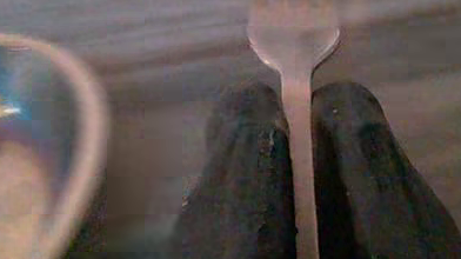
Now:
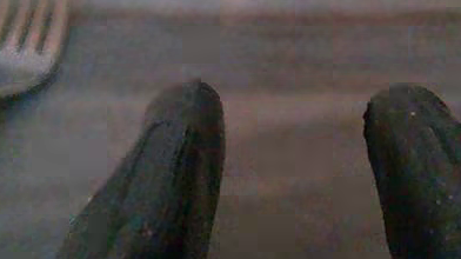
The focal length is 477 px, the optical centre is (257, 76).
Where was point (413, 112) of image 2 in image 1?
on the gripper
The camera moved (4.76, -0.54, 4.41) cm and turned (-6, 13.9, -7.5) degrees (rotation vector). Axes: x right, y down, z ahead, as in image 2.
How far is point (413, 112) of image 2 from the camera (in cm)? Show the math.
In image 1: it moves with the camera, so can't triangulate
Depth: about 8.6 cm
